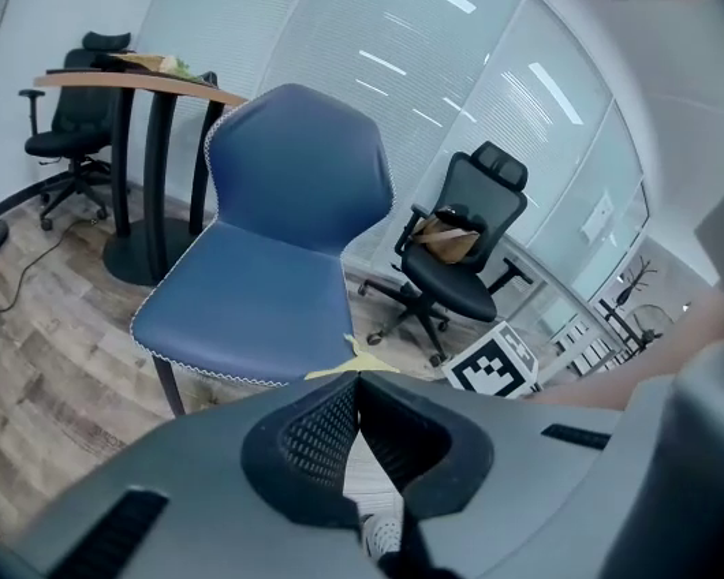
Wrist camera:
The camera sees the spot at pixel (211, 359) at a depth of 241 mm.
Relative to the camera, the spot at pixel (187, 337) sits at a depth of 243 mm.
As for the spot at pixel (298, 232) and the spot at pixel (462, 340), the farther away is the spot at pixel (462, 340).
Seen from the camera, the spot at pixel (436, 236) lies further off than the spot at pixel (175, 291) by about 662 mm.
The spot at pixel (376, 232) is at a depth of 1330 mm.
